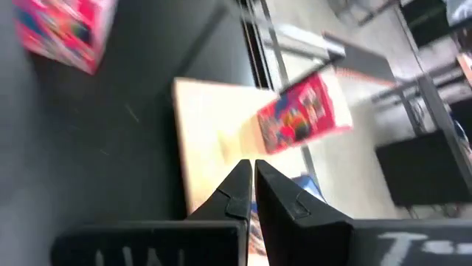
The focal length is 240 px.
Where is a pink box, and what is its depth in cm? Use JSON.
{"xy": [63, 26], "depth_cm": 24.5}
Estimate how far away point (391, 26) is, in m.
3.896
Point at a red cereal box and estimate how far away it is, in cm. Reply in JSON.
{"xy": [304, 115], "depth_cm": 31.8}
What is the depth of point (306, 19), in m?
2.474
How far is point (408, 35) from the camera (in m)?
3.912
